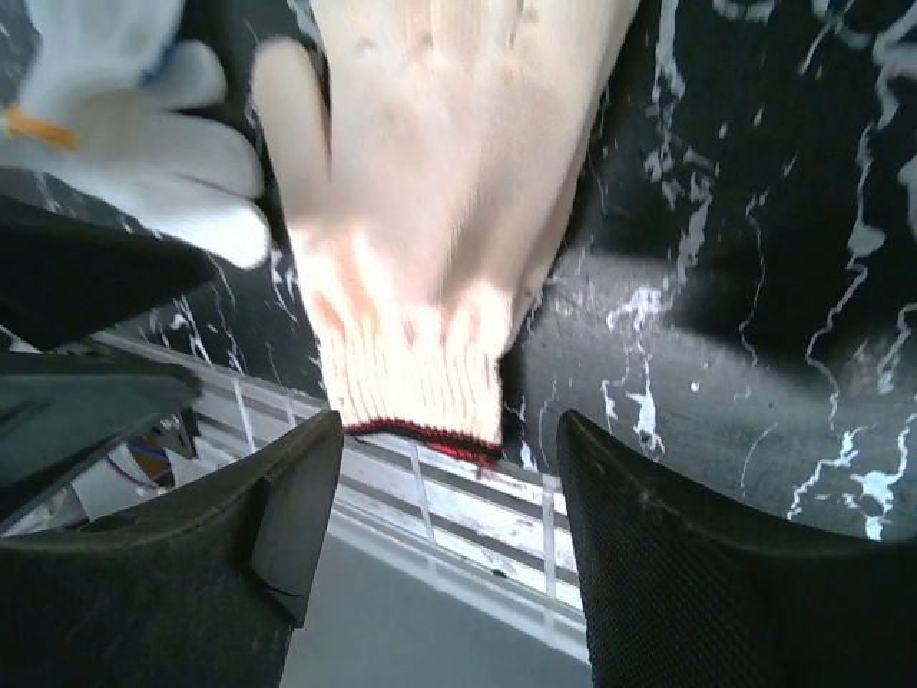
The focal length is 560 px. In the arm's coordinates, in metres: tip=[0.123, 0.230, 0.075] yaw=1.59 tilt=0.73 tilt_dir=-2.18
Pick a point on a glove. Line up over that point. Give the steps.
Glove: at (427, 197)
Where the gripper would land: (561, 340)
Offset right in the picture ≈ -0.040 m
Offset up in the picture ≈ 0.048 m
Picture right, in the arm's axes = (cos(yaw), sin(yaw)) = (cos(1.59), sin(1.59)) = (-0.019, 1.000)
Picture up, in the arm's axes = (-sin(yaw), cos(yaw)) = (-1.000, -0.019)
Move = offset right * picture right + offset up * picture up = -0.040 * (-0.019, 1.000) + 0.048 * (-1.000, -0.019) = (-0.047, -0.041) m
Goal = tip + move = (0.123, 0.230) + (-0.047, -0.041) = (0.076, 0.189) m
Distance to move = sqrt((-0.047)^2 + (-0.041)^2) = 0.062 m
Lined up already (within 0.02 m)? 0.062 >= 0.02, so no
